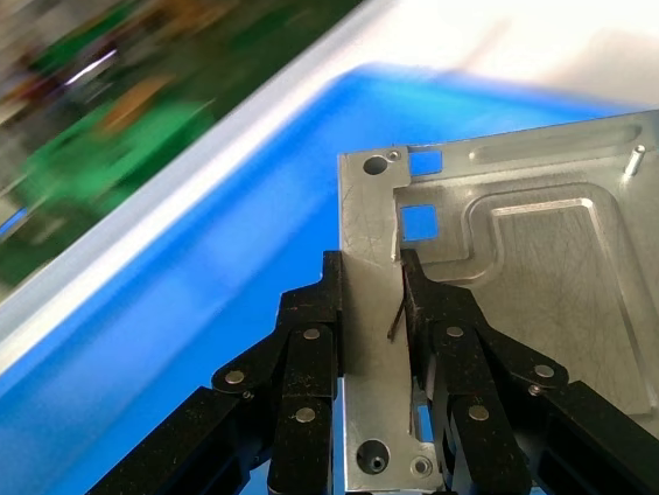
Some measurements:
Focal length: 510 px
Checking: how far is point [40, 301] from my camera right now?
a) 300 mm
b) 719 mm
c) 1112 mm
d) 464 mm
a)
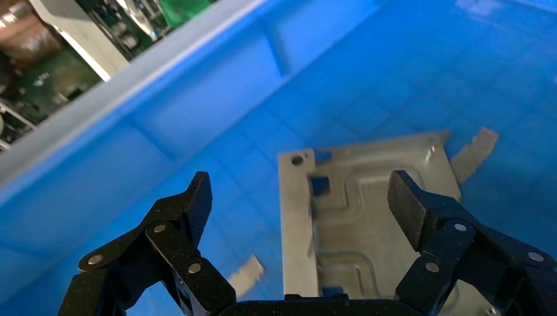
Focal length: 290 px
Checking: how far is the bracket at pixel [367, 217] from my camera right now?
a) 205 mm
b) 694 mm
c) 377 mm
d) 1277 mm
a)
